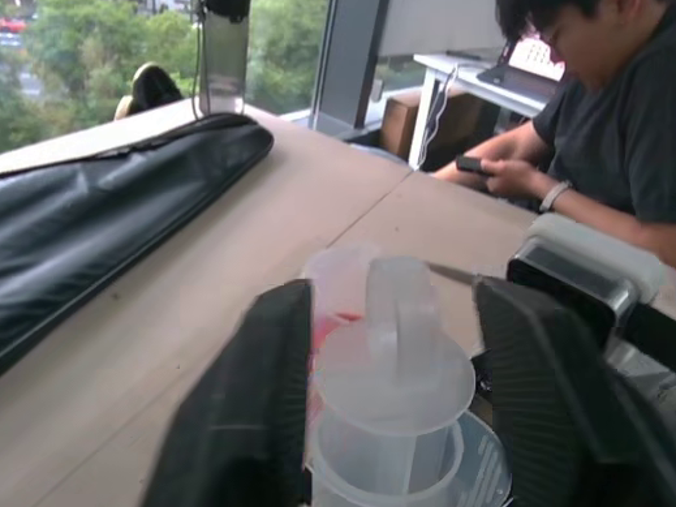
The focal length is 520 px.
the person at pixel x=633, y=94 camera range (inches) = 30.3
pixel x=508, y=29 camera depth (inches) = 32.4
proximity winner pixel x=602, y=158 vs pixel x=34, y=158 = pixel x=34, y=158
